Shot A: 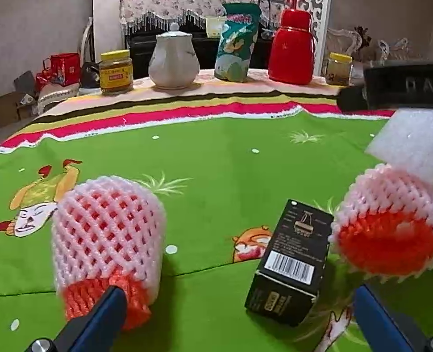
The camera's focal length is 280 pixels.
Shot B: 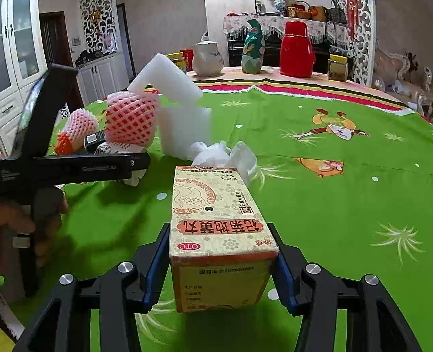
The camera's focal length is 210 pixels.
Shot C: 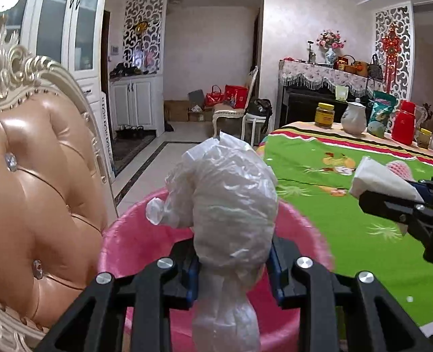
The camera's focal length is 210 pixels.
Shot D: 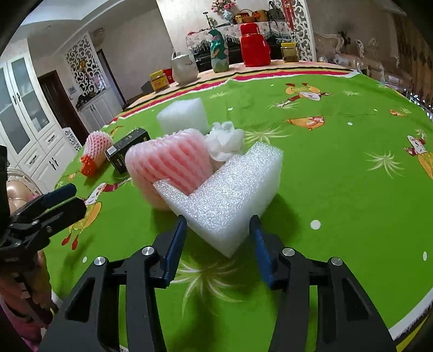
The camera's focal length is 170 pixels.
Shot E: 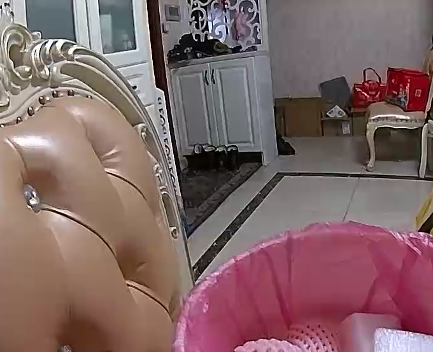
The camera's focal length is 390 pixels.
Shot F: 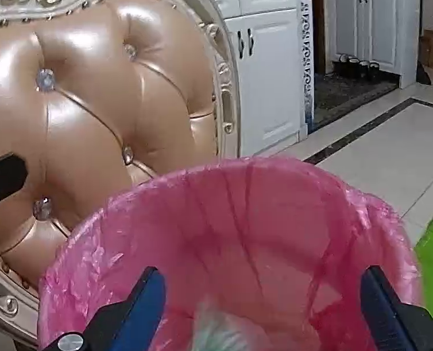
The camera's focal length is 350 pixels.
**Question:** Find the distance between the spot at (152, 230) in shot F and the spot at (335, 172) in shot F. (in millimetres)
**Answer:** Roughly 1608 mm.

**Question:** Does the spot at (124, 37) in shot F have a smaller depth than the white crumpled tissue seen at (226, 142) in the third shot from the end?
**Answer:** No.

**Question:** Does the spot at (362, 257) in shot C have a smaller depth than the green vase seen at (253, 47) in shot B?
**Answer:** Yes.

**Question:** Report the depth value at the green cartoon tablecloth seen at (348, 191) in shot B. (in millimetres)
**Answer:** Roughly 204 mm.

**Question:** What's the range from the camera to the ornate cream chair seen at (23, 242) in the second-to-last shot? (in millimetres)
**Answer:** Roughly 259 mm.

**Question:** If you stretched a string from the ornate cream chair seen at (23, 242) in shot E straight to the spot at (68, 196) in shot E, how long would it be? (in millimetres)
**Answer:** Roughly 81 mm.

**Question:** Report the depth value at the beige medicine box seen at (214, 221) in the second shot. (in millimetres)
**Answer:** Roughly 103 mm.

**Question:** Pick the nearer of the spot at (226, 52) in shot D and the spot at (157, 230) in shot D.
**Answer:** The spot at (157, 230) in shot D.

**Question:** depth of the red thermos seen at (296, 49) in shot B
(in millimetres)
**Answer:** Roughly 631 mm.

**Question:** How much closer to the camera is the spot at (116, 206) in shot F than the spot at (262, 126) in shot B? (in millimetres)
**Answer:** 61 mm.

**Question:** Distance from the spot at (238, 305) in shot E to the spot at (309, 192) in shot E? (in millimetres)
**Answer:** Roughly 2372 mm.

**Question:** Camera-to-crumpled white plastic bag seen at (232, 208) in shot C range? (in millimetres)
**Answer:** Roughly 81 mm.

